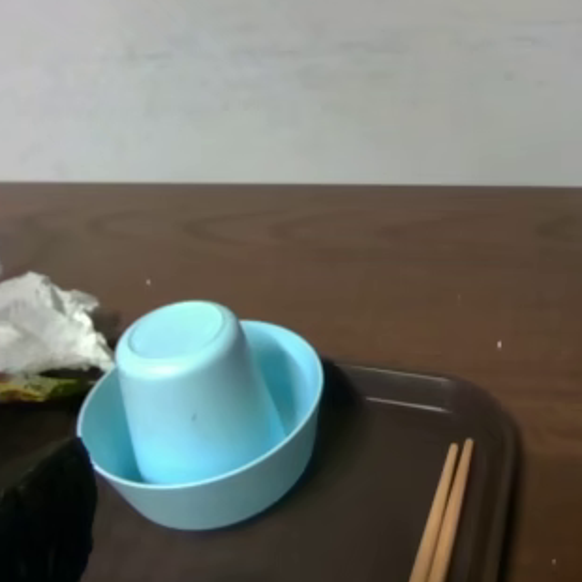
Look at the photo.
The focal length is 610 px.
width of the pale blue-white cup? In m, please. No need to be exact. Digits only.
0.06
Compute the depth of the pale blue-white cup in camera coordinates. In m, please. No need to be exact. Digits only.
0.27
